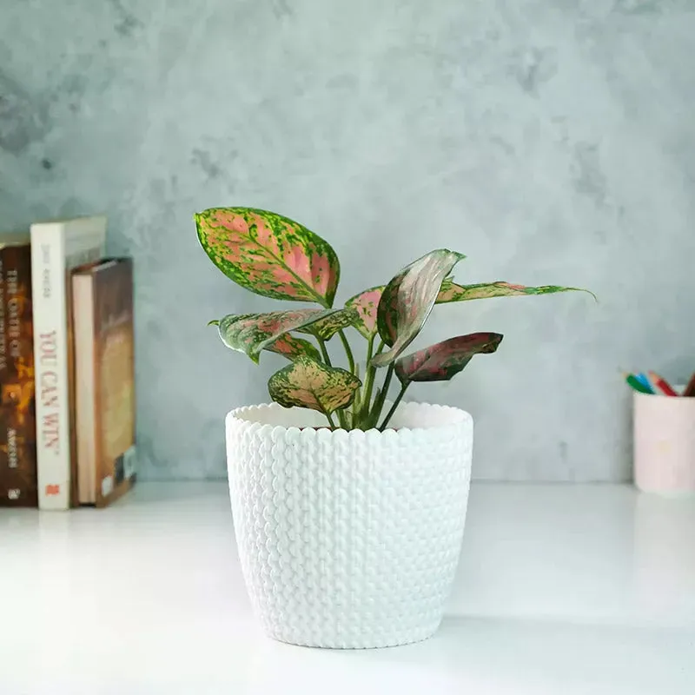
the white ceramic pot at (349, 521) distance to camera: 88.8cm
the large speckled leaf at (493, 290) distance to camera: 89.4cm
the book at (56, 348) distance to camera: 120.3cm
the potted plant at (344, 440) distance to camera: 88.5cm
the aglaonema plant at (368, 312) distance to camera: 97.6cm
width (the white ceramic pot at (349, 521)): 14.7cm
